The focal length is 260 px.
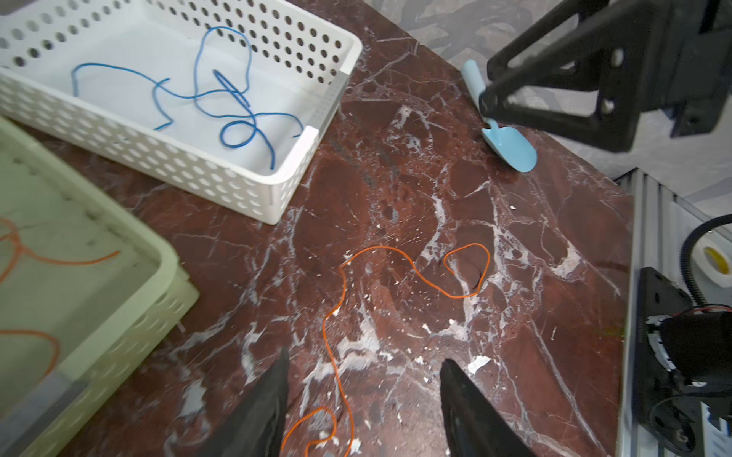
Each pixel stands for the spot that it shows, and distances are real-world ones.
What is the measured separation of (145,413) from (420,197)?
12.00 inches

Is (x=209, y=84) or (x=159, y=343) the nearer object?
(x=159, y=343)

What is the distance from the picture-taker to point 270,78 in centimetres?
33.4

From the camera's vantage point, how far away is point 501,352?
10.24 inches

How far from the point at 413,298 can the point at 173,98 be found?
0.332m

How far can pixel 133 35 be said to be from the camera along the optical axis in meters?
0.305

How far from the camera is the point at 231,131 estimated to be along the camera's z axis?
28.7 cm

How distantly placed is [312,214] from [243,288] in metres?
0.094

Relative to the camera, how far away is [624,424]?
0.260 m

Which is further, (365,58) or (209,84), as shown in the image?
(365,58)

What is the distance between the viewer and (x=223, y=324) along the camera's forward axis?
8.31 inches

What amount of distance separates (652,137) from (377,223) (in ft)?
1.701

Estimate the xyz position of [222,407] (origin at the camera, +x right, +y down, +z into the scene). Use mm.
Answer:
(-105, 125, 189)

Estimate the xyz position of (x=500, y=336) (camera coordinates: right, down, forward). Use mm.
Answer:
(141, 107, 267)

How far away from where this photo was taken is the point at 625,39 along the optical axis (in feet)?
0.374

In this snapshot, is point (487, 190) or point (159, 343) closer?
point (159, 343)

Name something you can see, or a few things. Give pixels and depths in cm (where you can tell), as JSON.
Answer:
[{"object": "marble table", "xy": [555, 277], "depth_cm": 31.9}, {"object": "white basket", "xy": [198, 174], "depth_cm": 20.6}, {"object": "loose orange cable", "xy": [387, 248]}]

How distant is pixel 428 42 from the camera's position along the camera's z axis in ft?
1.761
